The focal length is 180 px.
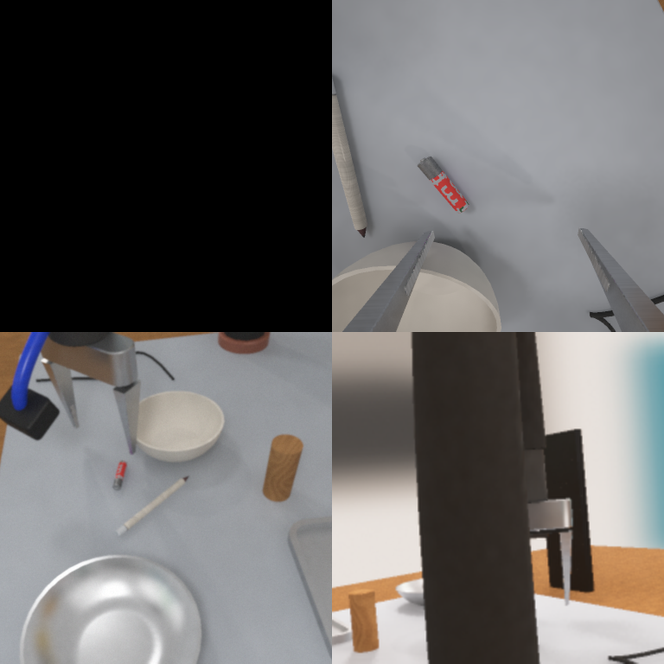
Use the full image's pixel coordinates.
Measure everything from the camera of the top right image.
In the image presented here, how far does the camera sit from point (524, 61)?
0.327 ft

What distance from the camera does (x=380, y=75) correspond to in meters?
0.106

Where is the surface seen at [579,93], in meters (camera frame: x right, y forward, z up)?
(0.049, 0.105, 0.043)

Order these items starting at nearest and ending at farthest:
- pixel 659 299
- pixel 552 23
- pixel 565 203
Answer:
pixel 552 23 → pixel 565 203 → pixel 659 299

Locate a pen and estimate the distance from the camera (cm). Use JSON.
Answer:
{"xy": [340, 146], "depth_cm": 11.6}

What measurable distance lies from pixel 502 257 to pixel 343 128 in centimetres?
15.1

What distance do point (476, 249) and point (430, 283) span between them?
0.059 m

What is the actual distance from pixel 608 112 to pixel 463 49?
92mm

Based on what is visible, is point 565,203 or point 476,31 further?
point 565,203

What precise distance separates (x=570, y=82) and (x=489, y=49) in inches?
1.92

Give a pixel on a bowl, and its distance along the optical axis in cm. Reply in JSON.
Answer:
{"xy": [427, 296], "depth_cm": 17.7}

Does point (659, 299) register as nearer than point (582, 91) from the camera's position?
No

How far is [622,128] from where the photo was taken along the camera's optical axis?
0.113 metres

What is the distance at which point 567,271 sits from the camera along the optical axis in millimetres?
168

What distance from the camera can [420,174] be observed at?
0.131 metres

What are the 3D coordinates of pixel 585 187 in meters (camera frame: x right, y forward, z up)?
(0.065, 0.131, -0.016)

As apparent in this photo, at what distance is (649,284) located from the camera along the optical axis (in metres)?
0.173

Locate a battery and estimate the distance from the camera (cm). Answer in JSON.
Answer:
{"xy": [443, 184], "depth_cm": 12.2}

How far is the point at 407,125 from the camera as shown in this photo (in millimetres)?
117

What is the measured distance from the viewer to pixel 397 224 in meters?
0.150
